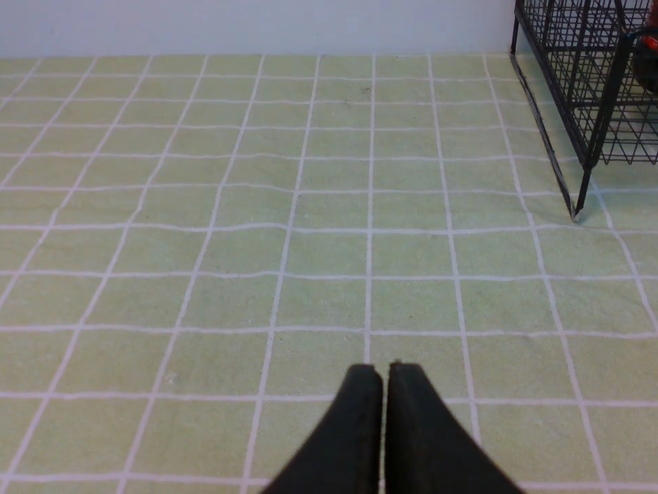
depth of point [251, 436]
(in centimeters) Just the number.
26
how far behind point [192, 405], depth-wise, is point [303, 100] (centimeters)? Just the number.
21
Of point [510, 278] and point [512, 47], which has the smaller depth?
point [510, 278]
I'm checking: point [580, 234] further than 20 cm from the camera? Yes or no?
Yes
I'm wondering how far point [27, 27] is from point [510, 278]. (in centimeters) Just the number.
45
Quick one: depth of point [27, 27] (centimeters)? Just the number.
53
